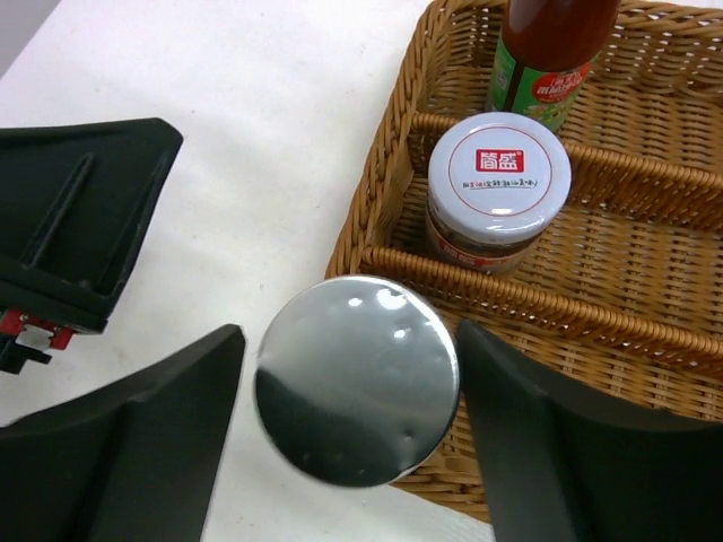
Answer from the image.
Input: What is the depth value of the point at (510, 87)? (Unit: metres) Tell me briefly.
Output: I'd estimate 0.246 m.
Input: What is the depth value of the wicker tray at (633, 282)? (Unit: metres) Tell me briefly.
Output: I'd estimate 0.267 m.
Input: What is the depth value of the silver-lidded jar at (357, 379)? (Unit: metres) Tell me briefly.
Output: I'd estimate 0.108 m.
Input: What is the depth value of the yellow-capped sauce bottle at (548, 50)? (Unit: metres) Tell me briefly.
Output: I'd estimate 0.209 m.
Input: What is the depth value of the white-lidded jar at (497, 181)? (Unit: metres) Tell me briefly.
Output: I'd estimate 0.194 m.
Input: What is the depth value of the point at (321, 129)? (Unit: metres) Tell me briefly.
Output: I'd estimate 0.335 m.
